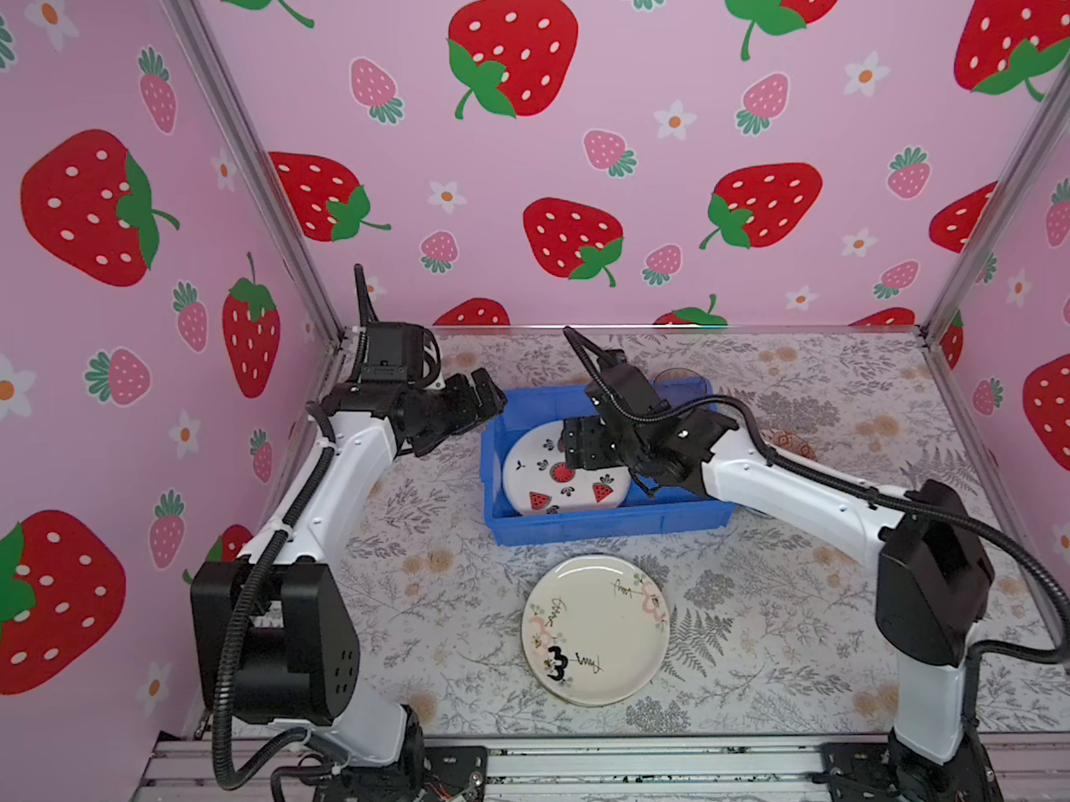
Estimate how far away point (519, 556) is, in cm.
94.5
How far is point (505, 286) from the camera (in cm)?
120.0
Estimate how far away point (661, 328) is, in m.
1.274
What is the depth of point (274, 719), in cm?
49.4
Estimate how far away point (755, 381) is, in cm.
116.6
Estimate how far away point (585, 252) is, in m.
1.143
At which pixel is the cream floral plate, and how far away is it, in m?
(594, 629), 0.854 m
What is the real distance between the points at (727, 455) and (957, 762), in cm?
39.9
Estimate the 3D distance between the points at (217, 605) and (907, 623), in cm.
52.2
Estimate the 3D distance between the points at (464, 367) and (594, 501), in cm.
38.5
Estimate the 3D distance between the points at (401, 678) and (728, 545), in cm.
49.7
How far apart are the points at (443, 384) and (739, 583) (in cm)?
50.7
